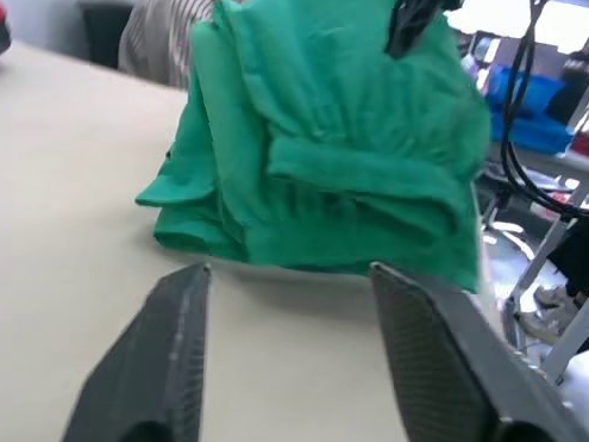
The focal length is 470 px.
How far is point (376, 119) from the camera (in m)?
0.277
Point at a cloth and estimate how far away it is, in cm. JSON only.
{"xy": [327, 154], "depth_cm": 26.9}
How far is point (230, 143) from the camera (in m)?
0.299
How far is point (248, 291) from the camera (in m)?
0.295
